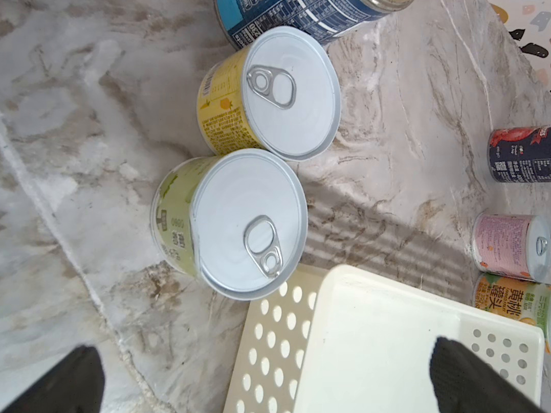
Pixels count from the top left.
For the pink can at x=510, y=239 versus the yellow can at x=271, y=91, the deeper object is the pink can.
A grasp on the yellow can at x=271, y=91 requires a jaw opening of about 0.090 m.
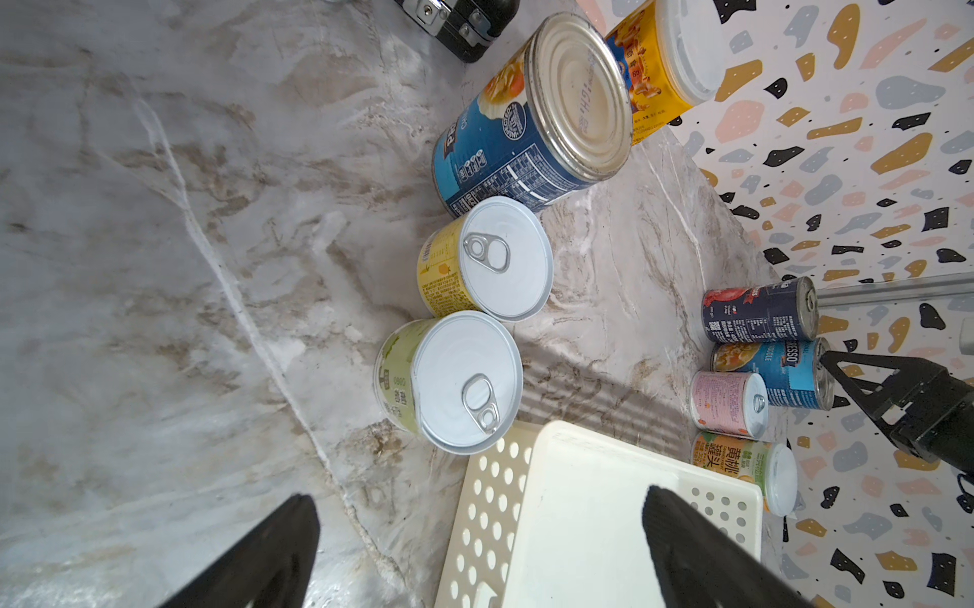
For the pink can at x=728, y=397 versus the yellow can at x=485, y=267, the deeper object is the pink can.
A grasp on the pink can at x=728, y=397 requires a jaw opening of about 0.095 m.
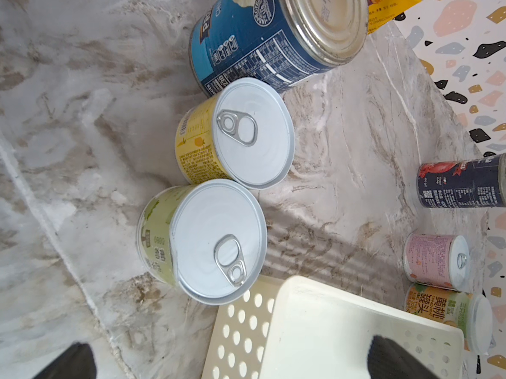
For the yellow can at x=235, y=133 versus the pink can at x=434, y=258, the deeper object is the pink can.
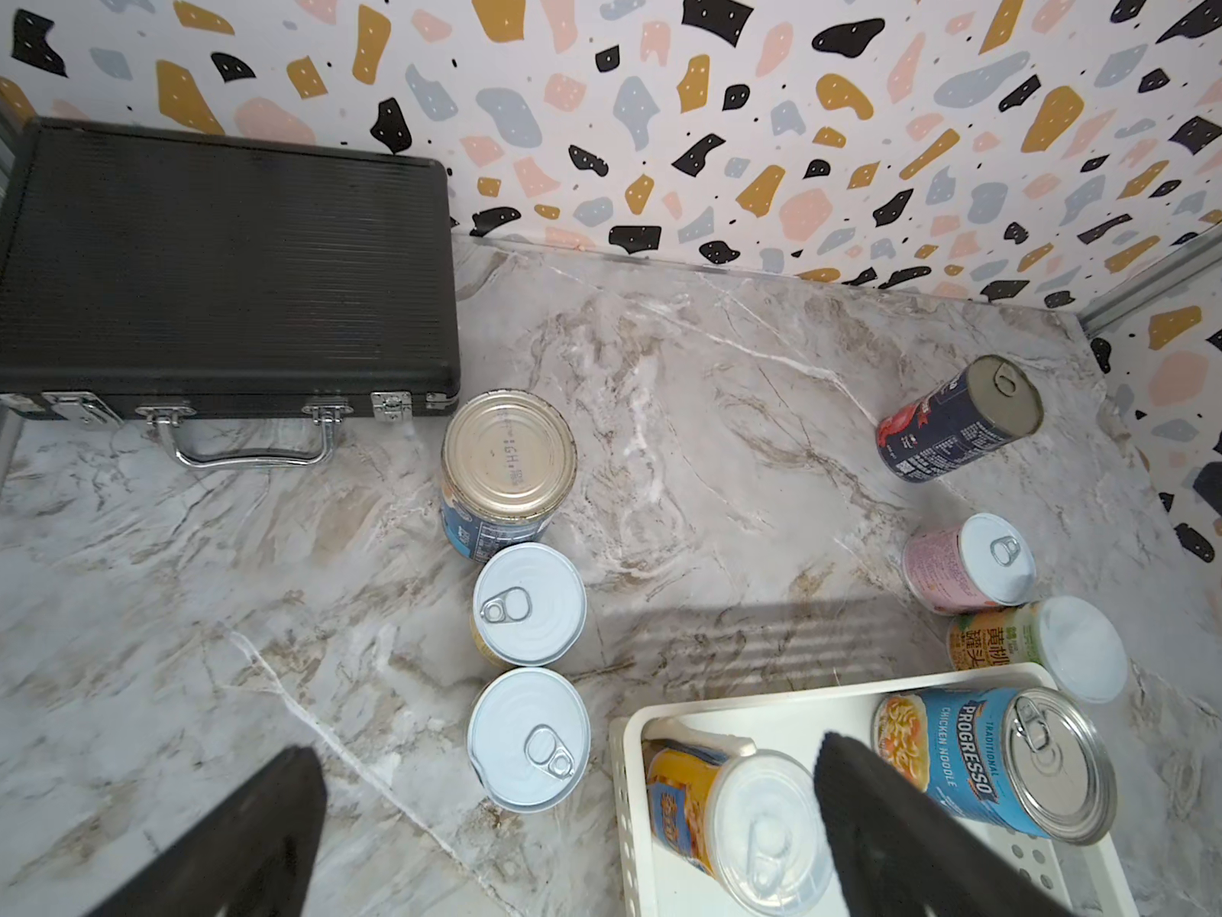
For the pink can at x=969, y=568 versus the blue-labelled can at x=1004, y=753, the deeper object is the pink can.
